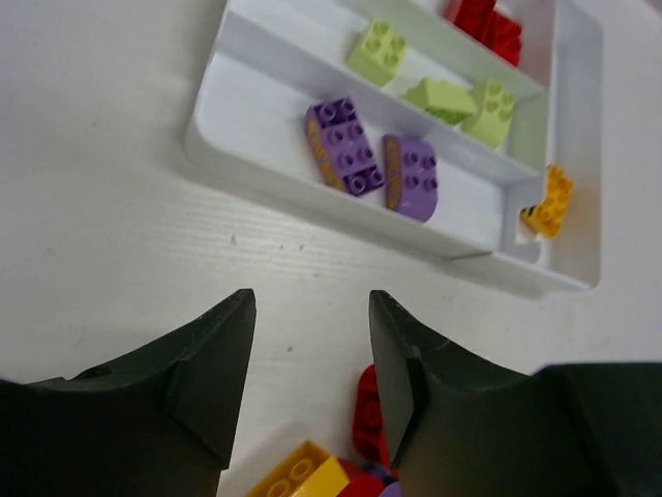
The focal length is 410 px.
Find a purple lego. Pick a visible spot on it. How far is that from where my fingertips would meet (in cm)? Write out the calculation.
Where the fingertips would meet: pixel (317, 298), depth: about 14.9 cm
Purple lego: pixel (338, 144), depth: about 24.8 cm
Ahead = object depth - fingertip depth = 24.8 - 14.9 = 9.9 cm
Right of the fingertips: about 0.9 cm
Down from the fingertips: about -8.3 cm
Total distance = sqrt(ahead^2 + right^2 + down^2) = sqrt(9.9^2 + 0.9^2 + (-8.3)^2) = 13.0 cm
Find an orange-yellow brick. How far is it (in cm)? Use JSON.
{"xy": [543, 217], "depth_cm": 33.8}
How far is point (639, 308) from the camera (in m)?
0.446
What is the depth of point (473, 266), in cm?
31.5
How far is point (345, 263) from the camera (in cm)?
27.0
